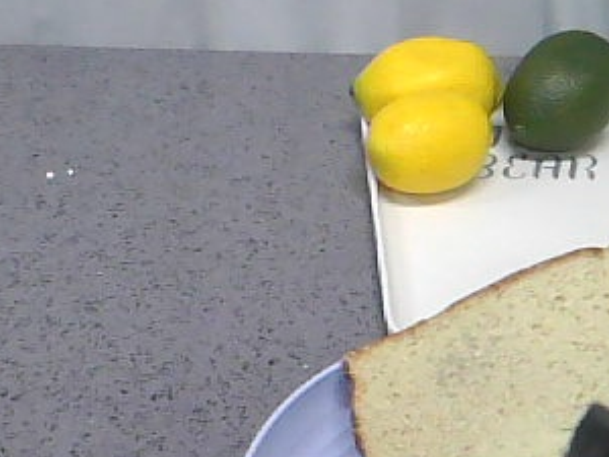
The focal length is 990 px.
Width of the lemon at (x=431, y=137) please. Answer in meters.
Somewhere near 0.07 m.
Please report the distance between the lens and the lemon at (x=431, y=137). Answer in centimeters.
Depth: 54 cm.
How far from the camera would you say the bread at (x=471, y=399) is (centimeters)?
The bread at (x=471, y=399) sits about 35 cm away.
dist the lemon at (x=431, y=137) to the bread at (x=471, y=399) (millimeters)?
roughly 231 mm
